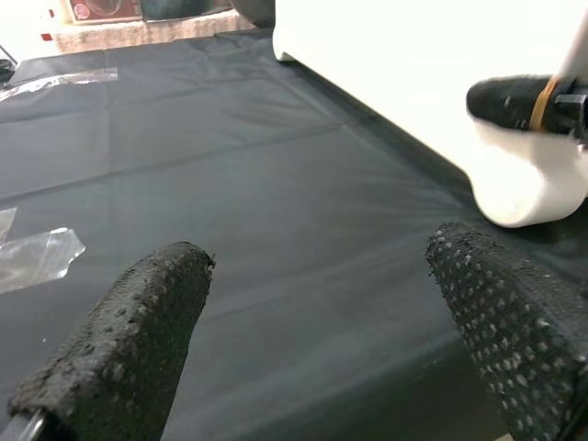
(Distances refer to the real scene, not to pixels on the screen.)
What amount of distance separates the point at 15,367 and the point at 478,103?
31.2cm

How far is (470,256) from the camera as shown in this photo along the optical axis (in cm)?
8.4

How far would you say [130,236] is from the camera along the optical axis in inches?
10.86

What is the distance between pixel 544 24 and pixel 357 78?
225mm

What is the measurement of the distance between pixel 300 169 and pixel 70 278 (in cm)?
20.2

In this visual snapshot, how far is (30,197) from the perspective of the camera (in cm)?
32.3

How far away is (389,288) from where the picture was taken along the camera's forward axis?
0.757 ft

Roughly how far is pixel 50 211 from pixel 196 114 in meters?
0.215

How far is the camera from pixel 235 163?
1.184 ft

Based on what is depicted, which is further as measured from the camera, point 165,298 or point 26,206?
point 26,206

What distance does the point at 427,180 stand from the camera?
0.325m

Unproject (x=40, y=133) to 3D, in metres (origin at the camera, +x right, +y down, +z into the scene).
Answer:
(-0.296, -0.101, 0.429)

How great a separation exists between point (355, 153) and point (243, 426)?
10.51 inches

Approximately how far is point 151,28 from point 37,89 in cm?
58.9

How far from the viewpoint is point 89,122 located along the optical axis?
453mm

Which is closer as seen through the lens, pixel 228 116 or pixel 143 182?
pixel 143 182

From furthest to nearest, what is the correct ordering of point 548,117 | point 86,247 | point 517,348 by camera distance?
point 86,247
point 548,117
point 517,348

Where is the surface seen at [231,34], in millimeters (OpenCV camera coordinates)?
(-145, -407, 813)

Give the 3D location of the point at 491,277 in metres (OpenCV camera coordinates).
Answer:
(0.039, 0.011, 0.077)

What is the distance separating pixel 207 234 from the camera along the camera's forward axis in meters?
0.275

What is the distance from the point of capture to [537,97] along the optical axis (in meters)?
0.210

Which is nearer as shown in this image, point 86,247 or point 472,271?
point 472,271

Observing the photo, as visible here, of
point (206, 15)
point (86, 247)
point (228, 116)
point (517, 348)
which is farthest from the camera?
point (206, 15)
